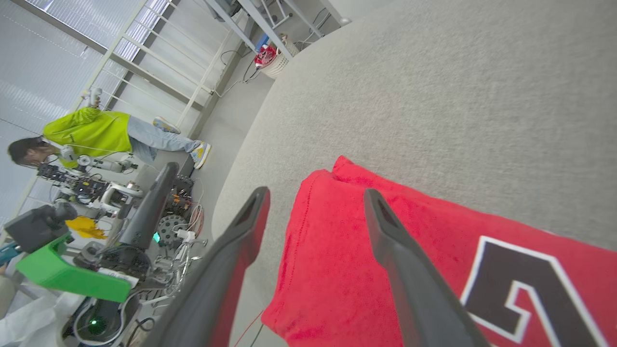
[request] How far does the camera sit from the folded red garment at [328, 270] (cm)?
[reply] 18.3 cm
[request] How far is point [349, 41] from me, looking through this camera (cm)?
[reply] 39.3 cm
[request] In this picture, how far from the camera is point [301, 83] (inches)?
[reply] 17.9 in
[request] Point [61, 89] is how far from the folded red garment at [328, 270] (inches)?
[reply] 138.6 in
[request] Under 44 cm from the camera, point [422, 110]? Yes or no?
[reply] yes
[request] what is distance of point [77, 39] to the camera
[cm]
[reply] 236.0 cm
